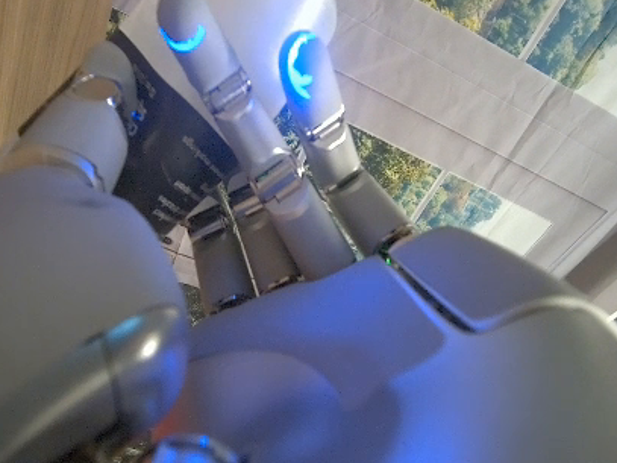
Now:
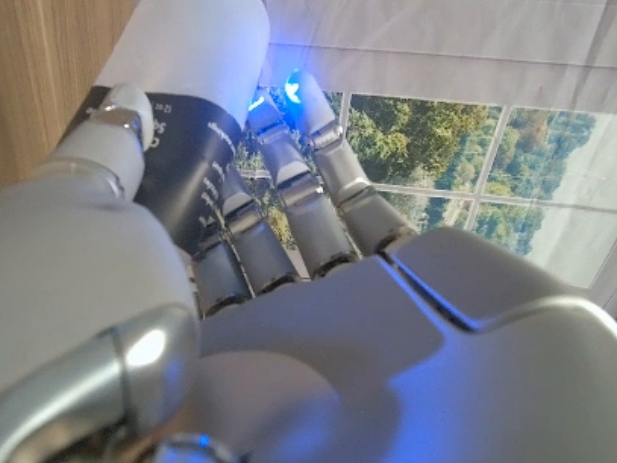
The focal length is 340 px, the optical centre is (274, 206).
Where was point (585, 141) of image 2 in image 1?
[489, 218]
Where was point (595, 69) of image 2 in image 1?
[512, 163]
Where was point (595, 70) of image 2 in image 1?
[512, 165]
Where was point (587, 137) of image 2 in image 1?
[492, 214]
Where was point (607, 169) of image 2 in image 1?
[496, 243]
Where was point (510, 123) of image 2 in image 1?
[443, 185]
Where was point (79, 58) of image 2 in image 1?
out of view
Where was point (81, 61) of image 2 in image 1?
out of view
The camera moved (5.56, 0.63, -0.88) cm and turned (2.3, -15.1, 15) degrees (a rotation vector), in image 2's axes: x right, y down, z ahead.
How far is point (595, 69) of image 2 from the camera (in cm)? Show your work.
Match in image 1: (512, 163)
Lens distortion: small, but non-square pixels can throw off triangulation
Estimated depth ≈ 38.9 cm
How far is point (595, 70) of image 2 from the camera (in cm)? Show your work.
Match in image 1: (512, 165)
Lens distortion: small, but non-square pixels can throw off triangulation
Estimated depth ≈ 38.9 cm
